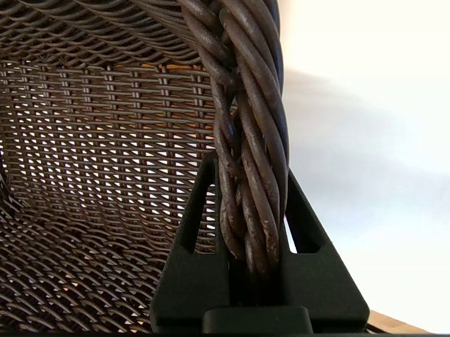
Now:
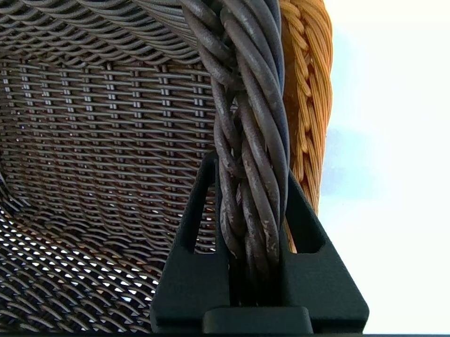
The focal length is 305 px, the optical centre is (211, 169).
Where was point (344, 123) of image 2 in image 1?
[308, 40]
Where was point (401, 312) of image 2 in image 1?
[351, 200]
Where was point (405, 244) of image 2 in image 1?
[352, 137]
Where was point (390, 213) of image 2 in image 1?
[341, 111]
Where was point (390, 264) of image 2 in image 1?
[342, 156]
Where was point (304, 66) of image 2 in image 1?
out of view
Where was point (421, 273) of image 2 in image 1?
[365, 161]
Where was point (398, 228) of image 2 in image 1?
[347, 123]
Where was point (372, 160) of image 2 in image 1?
[328, 69]
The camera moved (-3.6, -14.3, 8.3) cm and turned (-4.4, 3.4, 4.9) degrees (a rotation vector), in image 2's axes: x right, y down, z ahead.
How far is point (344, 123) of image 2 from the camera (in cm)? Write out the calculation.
In image 1: (308, 40)
Lens distortion: small
Corrected for the turn = (308, 40) rotated by (4.4, -3.4, -4.9) degrees = (279, 6)
Parallax in y = 6 − 123 = -117 px
Pixels from centre = 6 − 169 = -163 px
Depth = (focal length × move down − pixels from centre × move ahead) ÷ parallax = (305 × (-14.3) − (-163) × 8.3) ÷ (-117) = (-4361.5 − (-1352.9)) ÷ (-117) = -3008.6 ÷ (-117) = 25.7 cm
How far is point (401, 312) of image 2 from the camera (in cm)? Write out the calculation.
In image 1: (351, 200)
Lens distortion: small
Corrected for the turn = (351, 200) rotated by (4.4, -3.4, -4.9) degrees = (330, 165)
Parallax in y = 165 − 312 = -147 px
Pixels from centre = 165 − 169 = -4 px
Depth = (focal length × move down − pixels from centre × move ahead) ÷ parallax = (305 × (-14.3) − (-4) × 8.3) ÷ (-147) = (-4361.5 − (-33.2)) ÷ (-147) = -4328.3 ÷ (-147) = 29.4 cm
